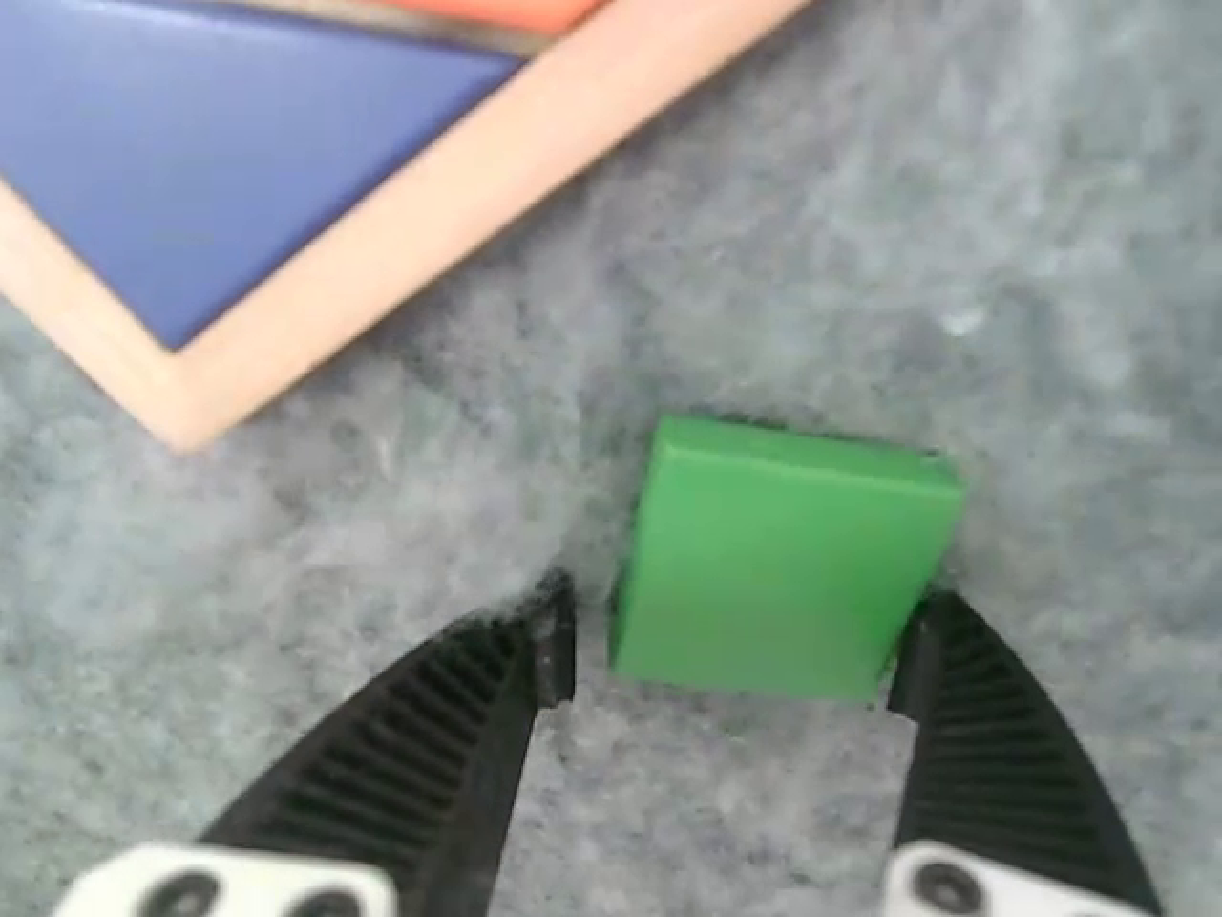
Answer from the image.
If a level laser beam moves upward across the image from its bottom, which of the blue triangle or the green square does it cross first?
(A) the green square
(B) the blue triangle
A
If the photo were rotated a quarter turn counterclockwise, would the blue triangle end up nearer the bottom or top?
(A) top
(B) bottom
B
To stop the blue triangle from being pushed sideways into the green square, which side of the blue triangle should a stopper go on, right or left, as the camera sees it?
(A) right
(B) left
A
